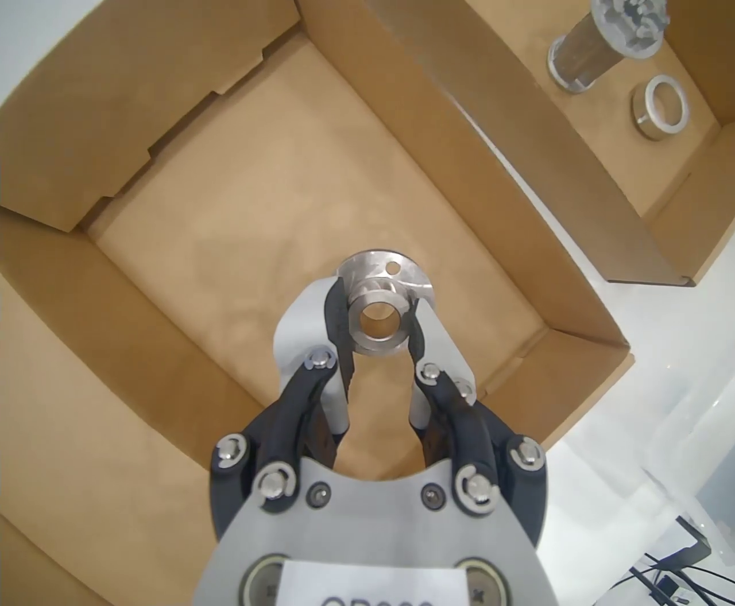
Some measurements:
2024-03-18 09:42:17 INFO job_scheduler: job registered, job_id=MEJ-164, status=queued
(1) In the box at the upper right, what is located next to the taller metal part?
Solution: A metal ring
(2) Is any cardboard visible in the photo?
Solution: Yes, it is.
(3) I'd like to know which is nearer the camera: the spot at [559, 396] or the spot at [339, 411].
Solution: The spot at [339, 411]
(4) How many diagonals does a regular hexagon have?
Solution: A regular hexagon has nine diagonals.
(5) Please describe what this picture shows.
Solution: A two-fingered robotic gripper is positioned around a metal part with a round hole above an open cardboard box, with other metal parts in a neighbouring box.
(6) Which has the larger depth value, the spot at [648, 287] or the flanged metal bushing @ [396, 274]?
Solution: The spot at [648, 287]
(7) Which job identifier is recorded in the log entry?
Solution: The recorded job identifier is MEJ-164.
